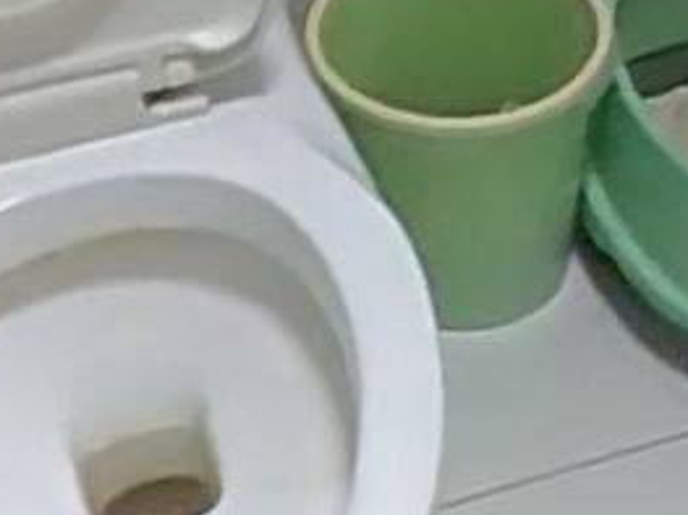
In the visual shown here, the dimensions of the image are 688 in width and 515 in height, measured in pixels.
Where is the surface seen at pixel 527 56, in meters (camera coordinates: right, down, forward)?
(0.135, -0.148, 1.321)

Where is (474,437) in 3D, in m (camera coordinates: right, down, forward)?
(0.097, 0.133, 1.311)

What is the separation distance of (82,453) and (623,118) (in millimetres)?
429

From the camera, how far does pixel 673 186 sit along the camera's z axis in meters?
1.239

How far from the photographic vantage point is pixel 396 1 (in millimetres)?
1278

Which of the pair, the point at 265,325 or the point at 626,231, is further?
the point at 626,231

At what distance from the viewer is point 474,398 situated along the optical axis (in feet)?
4.325

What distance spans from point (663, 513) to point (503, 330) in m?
0.181

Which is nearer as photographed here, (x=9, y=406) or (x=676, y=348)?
(x=9, y=406)

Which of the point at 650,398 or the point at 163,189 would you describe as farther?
the point at 650,398

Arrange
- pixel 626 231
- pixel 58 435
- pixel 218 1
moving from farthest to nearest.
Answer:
pixel 626 231, pixel 58 435, pixel 218 1

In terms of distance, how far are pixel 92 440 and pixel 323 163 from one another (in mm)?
243

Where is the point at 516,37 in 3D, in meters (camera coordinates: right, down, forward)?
(0.126, -0.160, 1.307)

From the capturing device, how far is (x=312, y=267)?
3.372 feet

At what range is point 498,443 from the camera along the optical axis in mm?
1309

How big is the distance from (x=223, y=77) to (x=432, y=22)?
29.2 cm

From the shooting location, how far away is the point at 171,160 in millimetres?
1047

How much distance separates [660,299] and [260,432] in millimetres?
370

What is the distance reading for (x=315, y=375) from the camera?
1.044 m

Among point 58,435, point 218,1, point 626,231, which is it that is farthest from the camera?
point 626,231

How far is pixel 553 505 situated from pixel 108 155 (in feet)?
1.485

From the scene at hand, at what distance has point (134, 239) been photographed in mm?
1062

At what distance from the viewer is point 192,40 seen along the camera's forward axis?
39.77 inches
